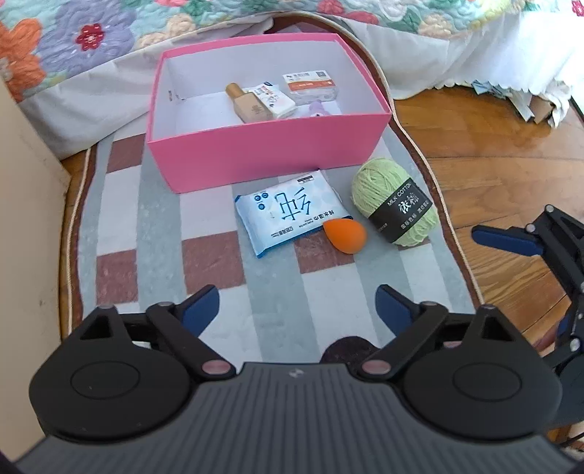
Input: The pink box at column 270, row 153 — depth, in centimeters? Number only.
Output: 31.3
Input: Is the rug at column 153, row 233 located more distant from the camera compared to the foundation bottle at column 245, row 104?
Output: no
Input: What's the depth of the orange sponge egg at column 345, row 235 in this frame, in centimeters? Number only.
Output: 30.3
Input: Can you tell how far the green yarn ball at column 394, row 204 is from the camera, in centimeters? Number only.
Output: 28.8
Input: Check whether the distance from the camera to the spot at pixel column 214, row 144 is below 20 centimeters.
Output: no
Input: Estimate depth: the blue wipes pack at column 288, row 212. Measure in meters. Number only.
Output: 0.323
